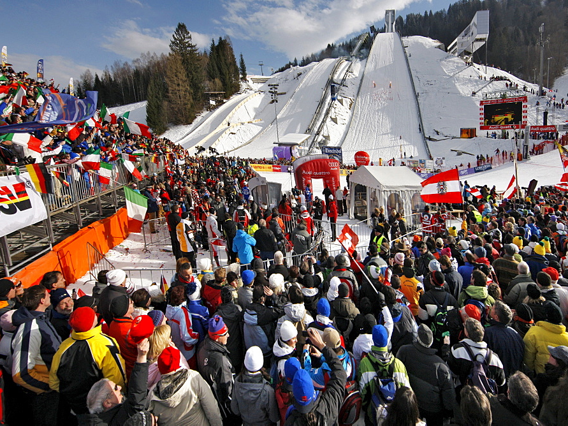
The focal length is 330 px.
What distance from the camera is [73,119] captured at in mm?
7644

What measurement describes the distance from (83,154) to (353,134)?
35166 mm

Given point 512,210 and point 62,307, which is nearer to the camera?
point 62,307

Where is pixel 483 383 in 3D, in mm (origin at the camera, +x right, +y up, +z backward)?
(1656, -1413, -2651)

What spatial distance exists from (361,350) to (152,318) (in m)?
2.04

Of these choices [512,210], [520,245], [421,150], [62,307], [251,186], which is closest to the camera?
[62,307]

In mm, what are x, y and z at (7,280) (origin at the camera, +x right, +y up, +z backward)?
(-3100, -754, -3790)

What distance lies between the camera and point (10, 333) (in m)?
2.98

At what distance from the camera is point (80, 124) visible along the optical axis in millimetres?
10566

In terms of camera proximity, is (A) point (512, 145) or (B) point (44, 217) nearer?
(B) point (44, 217)

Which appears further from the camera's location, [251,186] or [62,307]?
[251,186]

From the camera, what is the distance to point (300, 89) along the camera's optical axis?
5961 centimetres

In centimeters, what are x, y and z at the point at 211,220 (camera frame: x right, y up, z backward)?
(-195, -20, -889)

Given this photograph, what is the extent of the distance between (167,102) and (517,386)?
6398 cm

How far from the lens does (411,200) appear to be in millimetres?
12619

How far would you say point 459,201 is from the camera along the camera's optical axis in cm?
945

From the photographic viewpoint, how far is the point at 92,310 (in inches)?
105

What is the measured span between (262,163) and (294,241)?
24.9m

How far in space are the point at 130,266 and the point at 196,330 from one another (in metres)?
6.47

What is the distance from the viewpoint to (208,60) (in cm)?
7442

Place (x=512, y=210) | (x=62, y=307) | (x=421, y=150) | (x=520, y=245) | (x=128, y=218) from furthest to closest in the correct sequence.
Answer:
1. (x=421, y=150)
2. (x=128, y=218)
3. (x=512, y=210)
4. (x=520, y=245)
5. (x=62, y=307)

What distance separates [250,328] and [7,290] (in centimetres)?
274

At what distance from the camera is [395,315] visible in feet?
11.6
